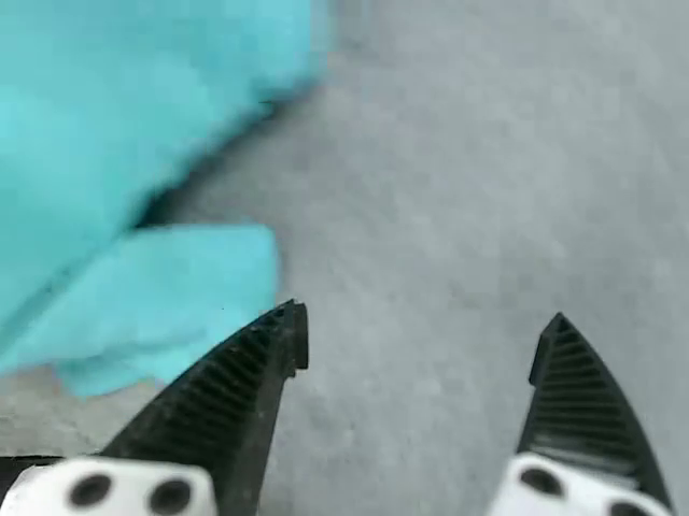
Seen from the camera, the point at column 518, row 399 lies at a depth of 27.7 cm.
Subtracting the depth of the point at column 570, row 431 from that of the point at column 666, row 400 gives 19.9 cm.
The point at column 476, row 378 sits 27.1 cm from the camera.
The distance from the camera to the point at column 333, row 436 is 27.9 cm.
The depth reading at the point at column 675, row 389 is 28.2 cm.
